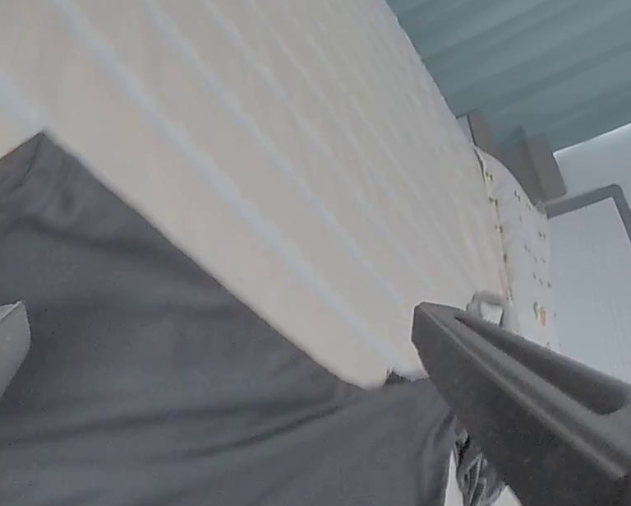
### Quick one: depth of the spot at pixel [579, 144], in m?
Roughly 1.802 m from the viewpoint.

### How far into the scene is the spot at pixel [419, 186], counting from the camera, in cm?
I'd estimate 77.8 cm.

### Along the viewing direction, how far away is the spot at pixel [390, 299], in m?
Depth: 0.555 m.

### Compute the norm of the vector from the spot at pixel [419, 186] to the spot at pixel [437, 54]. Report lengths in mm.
Roughly 1011 mm in a straight line.

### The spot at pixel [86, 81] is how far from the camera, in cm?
About 22.2 cm.

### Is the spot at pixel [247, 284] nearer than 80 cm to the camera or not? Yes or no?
Yes

